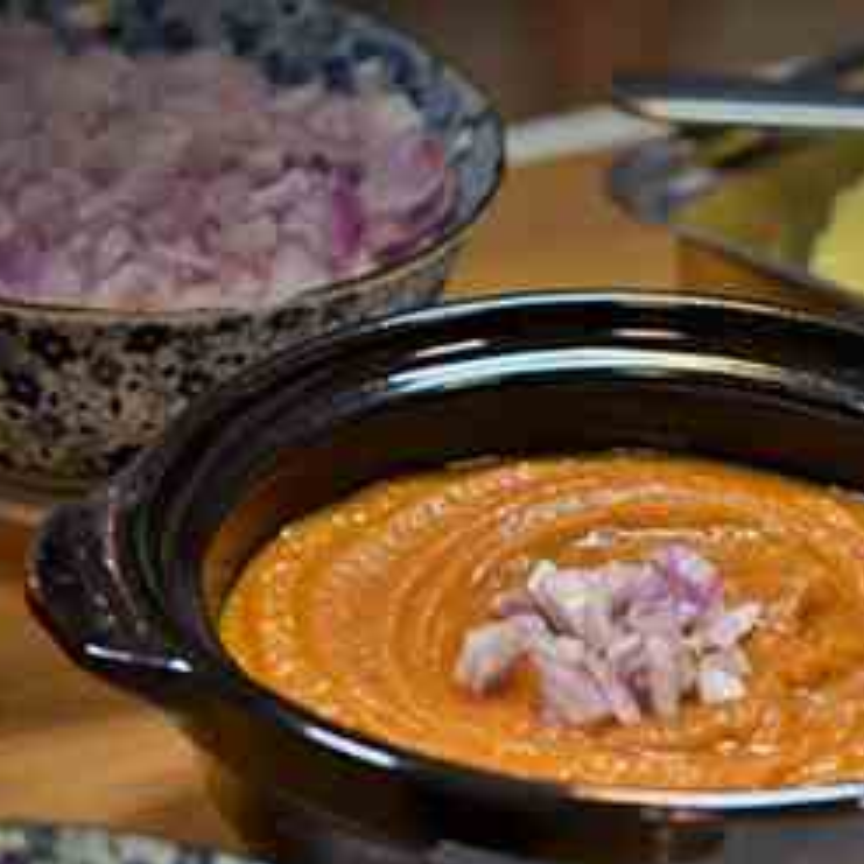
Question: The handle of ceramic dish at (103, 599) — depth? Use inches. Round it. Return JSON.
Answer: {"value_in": 26}

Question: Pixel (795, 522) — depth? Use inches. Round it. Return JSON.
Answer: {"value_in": 29}

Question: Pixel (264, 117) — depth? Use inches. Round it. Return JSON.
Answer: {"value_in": 34}

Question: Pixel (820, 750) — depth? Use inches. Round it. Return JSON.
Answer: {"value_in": 27}

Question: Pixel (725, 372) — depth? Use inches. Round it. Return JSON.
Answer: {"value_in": 30}

